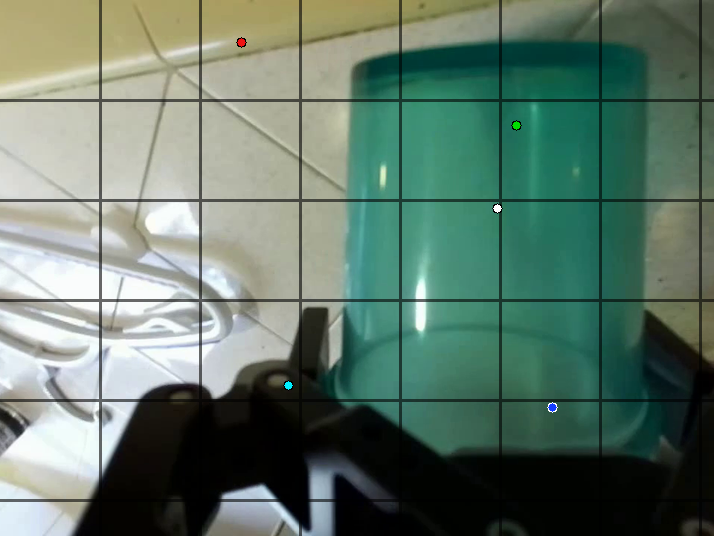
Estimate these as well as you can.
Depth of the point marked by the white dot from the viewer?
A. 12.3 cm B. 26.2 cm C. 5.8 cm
A.

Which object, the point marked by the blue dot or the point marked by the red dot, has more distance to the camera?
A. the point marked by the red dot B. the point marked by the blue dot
A.

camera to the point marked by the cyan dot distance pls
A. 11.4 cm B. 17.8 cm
A.

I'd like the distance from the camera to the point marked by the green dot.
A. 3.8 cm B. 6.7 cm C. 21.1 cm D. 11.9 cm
D.

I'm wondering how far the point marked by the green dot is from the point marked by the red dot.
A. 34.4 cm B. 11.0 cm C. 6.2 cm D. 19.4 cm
B.

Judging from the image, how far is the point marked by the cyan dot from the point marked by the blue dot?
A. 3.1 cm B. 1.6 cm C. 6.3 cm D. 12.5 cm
C.

